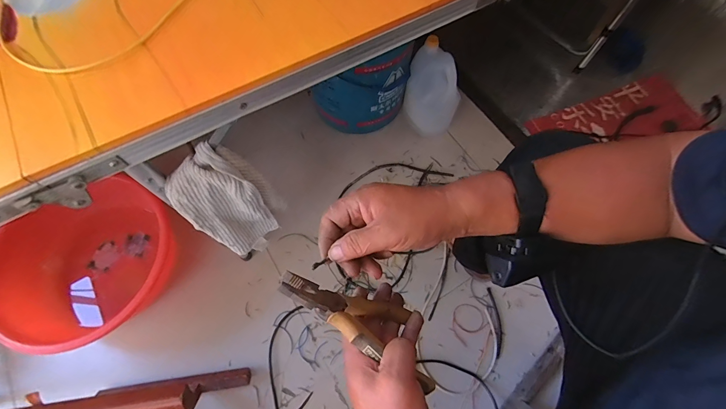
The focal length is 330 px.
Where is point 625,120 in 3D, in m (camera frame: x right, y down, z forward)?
(0.724, -0.232, 0.902)

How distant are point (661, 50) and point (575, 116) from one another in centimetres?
33.6

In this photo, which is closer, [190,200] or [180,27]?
[180,27]

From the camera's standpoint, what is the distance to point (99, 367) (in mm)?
766

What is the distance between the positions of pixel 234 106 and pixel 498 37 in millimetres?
905

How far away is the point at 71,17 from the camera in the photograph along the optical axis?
37.2cm

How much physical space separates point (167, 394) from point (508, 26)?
1.142 m

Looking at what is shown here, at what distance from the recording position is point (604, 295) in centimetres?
37.6

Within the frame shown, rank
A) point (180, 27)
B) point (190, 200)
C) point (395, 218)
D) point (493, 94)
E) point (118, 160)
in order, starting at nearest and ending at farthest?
point (395, 218), point (118, 160), point (180, 27), point (190, 200), point (493, 94)

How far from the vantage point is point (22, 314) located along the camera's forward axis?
669 mm

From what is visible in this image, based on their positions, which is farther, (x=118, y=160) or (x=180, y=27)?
(x=180, y=27)

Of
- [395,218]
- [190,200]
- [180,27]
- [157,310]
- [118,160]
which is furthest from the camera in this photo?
[157,310]

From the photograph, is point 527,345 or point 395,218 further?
point 527,345

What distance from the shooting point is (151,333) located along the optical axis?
2.575 feet

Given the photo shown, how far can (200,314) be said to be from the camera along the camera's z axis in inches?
31.32

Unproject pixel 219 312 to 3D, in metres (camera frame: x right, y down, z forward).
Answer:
(-0.345, 0.259, 0.789)

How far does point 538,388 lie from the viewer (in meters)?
0.692

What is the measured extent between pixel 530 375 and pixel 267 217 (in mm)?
635

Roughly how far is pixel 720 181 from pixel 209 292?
89.9 centimetres

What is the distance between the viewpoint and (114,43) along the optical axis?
354mm

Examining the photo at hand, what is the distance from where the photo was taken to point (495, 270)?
0.311 meters

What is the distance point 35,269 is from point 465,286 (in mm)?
1006

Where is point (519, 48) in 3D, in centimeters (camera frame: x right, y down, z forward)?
(47.1, -47.0, 98.6)
